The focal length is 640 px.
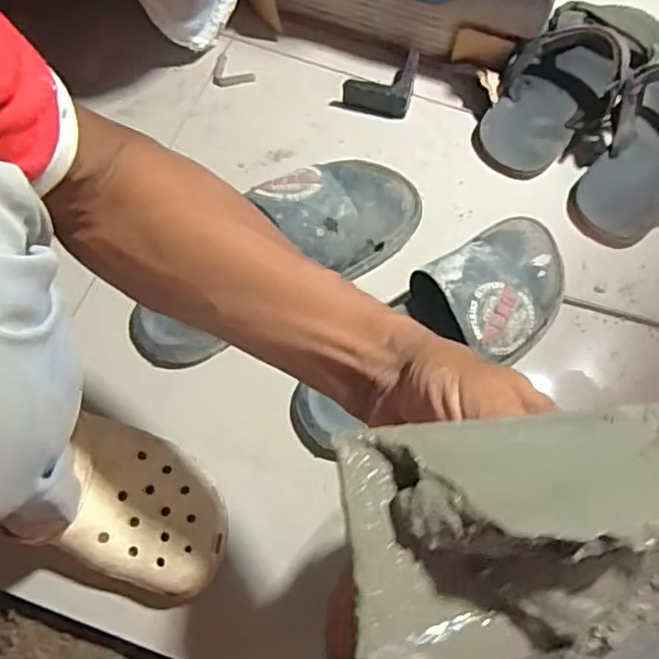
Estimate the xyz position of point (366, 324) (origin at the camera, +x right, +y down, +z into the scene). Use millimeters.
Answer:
(20, -2, 332)

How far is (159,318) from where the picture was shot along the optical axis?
58.7 cm

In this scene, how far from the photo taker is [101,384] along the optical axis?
0.59 metres

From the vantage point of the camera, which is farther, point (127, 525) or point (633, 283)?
point (633, 283)

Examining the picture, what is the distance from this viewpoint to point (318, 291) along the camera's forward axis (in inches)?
13.42

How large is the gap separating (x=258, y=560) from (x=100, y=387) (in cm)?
21.0

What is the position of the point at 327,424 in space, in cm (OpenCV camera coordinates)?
(0.0, 8.1, 54.9)

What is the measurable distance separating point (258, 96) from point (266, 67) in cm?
4.0

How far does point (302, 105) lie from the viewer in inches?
27.66

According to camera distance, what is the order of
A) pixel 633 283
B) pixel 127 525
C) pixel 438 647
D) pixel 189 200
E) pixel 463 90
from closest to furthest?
pixel 438 647 < pixel 189 200 < pixel 127 525 < pixel 633 283 < pixel 463 90

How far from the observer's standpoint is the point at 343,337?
334 millimetres

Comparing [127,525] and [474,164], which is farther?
[474,164]

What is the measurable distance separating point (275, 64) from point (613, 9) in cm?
39.2

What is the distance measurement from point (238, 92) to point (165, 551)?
0.48 m

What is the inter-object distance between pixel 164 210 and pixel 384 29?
1.501 feet

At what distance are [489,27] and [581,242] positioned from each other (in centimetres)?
23.7

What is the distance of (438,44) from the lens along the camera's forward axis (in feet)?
2.25

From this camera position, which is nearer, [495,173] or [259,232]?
[259,232]

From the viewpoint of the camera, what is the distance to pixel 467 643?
0.18 meters

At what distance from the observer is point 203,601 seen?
53.2 centimetres

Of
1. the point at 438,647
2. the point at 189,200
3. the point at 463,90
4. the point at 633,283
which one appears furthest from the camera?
the point at 463,90

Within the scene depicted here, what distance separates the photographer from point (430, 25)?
66.9 centimetres

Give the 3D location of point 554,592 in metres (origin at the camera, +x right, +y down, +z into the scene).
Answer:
(0.065, 0.075, 0.180)
